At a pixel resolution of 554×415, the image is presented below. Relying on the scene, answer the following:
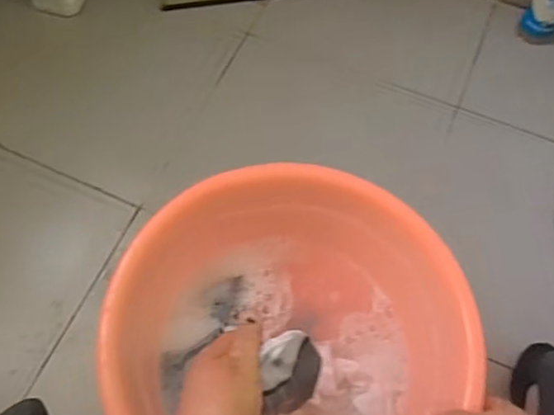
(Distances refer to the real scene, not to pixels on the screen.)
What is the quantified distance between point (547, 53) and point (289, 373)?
93.0 centimetres

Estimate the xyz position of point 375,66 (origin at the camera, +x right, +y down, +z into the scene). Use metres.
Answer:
(0.181, -0.260, 1.060)

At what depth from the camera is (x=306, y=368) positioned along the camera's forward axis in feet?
1.445

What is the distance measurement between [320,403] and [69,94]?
25.68 inches

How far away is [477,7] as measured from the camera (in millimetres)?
1090

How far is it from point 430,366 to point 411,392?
4.2 cm

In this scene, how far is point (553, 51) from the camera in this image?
1085 millimetres

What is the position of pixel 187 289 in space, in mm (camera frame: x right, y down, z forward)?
(-102, 94, 658)

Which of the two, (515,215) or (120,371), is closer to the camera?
(120,371)

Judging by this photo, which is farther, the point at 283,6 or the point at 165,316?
the point at 283,6

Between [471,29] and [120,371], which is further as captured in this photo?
[471,29]

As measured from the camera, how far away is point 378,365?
2.184ft

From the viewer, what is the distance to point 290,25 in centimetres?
108.0

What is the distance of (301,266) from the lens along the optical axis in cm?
71.1

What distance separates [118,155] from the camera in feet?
3.072

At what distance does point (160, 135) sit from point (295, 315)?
409 millimetres

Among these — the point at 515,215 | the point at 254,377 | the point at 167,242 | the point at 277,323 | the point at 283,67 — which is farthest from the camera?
the point at 283,67

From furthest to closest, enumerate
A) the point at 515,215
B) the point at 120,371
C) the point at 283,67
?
the point at 283,67, the point at 515,215, the point at 120,371

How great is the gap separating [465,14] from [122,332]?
86.2 centimetres

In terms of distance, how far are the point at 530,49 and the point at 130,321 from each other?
915 millimetres

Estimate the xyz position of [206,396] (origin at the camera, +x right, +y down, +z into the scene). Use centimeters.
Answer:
(-4.4, 11.7, 35.9)

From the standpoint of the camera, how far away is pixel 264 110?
101.0cm

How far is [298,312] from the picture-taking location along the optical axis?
0.698 metres
